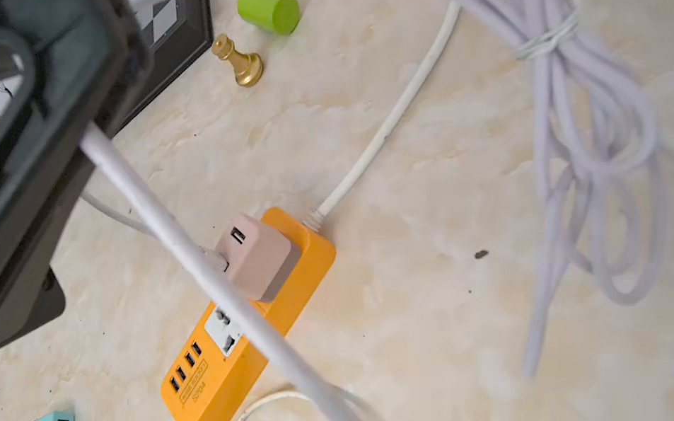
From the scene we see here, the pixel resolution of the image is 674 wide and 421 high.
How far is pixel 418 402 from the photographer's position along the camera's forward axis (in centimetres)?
26.6

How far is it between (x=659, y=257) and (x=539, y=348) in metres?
0.059

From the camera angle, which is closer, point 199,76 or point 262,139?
point 262,139

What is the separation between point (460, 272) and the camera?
280mm

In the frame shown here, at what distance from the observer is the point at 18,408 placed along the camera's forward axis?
0.493 metres

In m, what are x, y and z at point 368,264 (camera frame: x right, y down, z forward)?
(0.017, 0.033, 0.312)

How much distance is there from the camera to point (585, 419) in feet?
0.753

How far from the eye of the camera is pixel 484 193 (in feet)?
0.951

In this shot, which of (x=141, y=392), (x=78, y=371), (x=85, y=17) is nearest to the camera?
(x=85, y=17)

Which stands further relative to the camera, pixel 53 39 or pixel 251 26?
pixel 251 26

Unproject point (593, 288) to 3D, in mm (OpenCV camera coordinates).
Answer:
(114, 35, 247)

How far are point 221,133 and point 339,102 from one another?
12.7 cm

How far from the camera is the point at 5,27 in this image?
67 mm

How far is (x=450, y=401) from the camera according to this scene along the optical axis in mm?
258

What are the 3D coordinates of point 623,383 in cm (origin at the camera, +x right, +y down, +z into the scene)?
(11.9, 7.1, 22.8)

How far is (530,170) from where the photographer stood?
28.2 cm

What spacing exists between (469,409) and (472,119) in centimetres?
15.4

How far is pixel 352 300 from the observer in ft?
1.012

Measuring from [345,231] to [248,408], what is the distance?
0.437ft

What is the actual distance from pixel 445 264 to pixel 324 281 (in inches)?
3.17

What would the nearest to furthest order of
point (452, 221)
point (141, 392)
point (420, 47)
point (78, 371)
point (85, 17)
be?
point (85, 17) < point (452, 221) < point (420, 47) < point (141, 392) < point (78, 371)

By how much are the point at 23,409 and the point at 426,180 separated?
51.6 cm

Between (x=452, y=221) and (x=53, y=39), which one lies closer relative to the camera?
(x=53, y=39)
